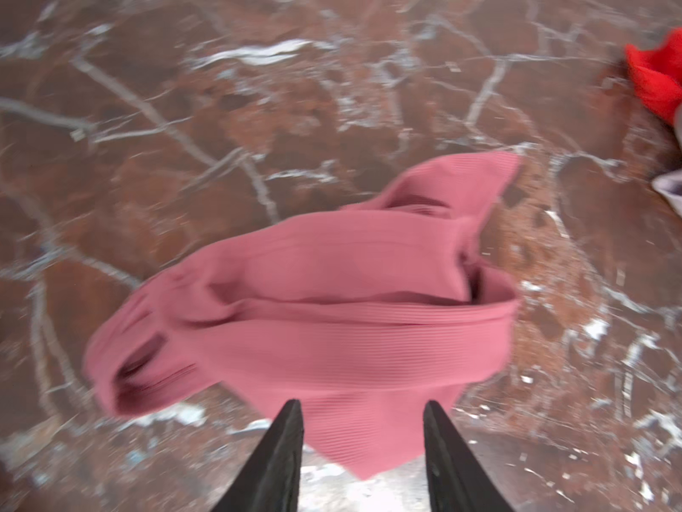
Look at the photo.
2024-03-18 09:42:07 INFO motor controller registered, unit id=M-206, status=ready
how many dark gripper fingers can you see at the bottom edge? there are two gripper fingers at the bottom edge.
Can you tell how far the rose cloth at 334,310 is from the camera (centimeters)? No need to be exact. 16 cm
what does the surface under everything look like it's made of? polished brown marble
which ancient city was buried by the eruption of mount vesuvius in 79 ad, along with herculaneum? pompeii
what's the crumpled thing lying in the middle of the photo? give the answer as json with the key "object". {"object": "cloth"}
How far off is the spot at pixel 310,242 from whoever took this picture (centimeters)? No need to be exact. 17 cm
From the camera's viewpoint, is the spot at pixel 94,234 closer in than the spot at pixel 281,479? no
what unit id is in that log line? the unit id is M-206.
